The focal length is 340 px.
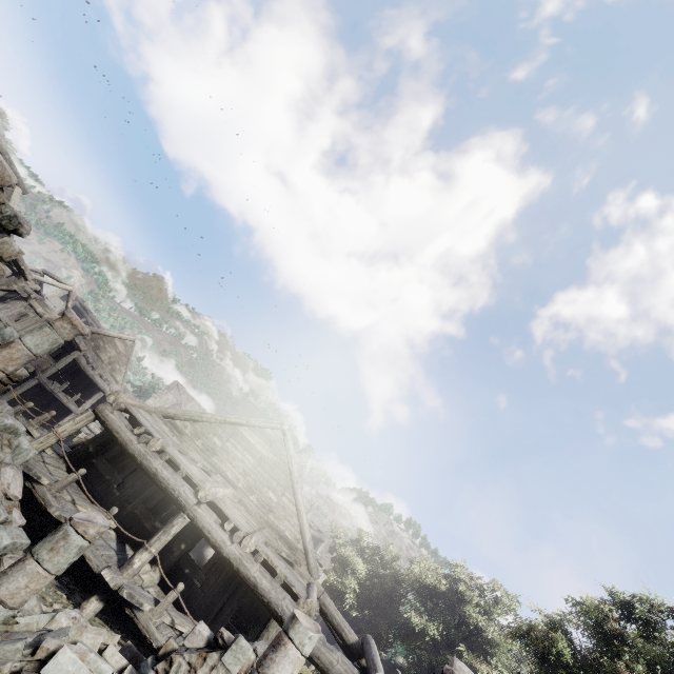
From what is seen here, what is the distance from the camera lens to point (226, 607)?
1016 cm

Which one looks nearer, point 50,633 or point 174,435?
point 50,633

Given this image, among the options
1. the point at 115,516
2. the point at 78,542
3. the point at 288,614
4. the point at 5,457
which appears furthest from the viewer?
the point at 115,516

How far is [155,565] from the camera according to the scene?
1003 centimetres

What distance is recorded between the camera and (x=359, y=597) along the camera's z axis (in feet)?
66.2

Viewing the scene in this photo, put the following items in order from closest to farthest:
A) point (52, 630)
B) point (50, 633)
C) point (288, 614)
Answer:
point (50, 633) < point (52, 630) < point (288, 614)

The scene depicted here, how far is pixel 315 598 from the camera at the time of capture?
945 cm

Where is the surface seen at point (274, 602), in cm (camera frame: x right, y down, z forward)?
(-162, 689, 873)

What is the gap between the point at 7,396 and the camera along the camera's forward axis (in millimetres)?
19391

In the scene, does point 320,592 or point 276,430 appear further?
point 276,430

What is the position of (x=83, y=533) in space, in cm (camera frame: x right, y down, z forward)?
(-372, 289, 495)

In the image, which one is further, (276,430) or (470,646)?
(470,646)

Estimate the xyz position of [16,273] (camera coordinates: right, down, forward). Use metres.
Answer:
(-17.96, -3.57, 18.88)

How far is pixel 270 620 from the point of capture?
10.2 m

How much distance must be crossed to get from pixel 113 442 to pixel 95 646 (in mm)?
7592

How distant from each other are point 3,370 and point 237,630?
44.6ft

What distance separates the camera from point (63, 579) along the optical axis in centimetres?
880

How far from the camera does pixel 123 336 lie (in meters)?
27.1

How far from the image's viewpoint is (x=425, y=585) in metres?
18.9

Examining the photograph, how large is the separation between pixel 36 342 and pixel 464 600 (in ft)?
71.9

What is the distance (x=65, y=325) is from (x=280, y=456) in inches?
343

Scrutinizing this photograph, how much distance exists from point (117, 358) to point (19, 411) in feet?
64.8

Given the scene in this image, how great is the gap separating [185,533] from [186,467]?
218 cm
